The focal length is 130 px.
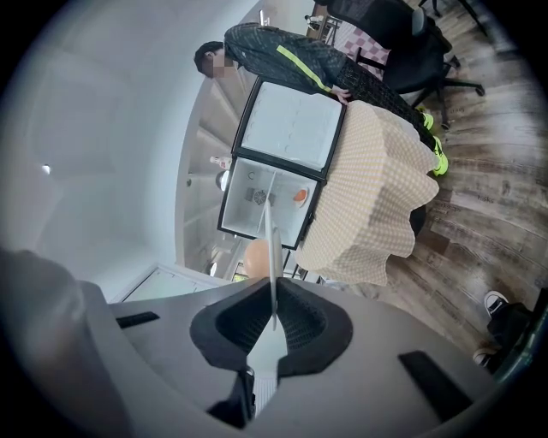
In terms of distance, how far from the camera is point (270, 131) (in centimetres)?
52.3

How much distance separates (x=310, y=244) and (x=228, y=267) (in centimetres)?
440.6

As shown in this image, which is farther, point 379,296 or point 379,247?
point 379,296

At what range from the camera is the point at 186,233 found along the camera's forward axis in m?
3.152

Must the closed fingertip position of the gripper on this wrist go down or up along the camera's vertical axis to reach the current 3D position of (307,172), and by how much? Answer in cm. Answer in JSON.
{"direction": "up", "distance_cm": 27.1}

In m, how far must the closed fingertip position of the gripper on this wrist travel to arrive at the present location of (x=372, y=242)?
0.387

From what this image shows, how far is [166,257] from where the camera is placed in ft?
5.462

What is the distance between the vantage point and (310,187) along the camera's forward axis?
0.680 meters

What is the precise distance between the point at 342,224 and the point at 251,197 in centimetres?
61.7

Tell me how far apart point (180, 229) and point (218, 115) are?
406.5 cm

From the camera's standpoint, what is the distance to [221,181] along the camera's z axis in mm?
2896

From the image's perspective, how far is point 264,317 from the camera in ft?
0.304

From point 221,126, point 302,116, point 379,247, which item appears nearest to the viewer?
point 379,247

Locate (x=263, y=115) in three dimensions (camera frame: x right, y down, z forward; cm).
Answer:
(-5.6, -47.3, 49.9)

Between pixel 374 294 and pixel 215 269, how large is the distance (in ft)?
14.409

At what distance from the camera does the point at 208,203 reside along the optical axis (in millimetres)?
4181

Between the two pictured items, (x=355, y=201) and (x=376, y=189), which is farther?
(x=355, y=201)

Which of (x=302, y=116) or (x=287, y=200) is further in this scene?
(x=287, y=200)

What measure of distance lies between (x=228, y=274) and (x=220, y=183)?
3.131 meters

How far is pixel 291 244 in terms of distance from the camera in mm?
741

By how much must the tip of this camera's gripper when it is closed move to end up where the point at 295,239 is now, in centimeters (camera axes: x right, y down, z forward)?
(12.5, 7.4, 63.1)

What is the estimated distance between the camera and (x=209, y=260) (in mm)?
4091

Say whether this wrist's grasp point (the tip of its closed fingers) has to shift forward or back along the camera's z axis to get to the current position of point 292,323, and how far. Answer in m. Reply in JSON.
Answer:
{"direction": "back", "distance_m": 0.025}

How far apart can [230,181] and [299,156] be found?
35.8 cm

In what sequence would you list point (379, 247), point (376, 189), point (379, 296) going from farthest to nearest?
point (379, 296) → point (379, 247) → point (376, 189)

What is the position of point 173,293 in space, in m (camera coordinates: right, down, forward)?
(-1.310, 0.975, 1.260)

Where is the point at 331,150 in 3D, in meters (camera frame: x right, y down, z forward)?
(0.257, -0.307, 0.525)
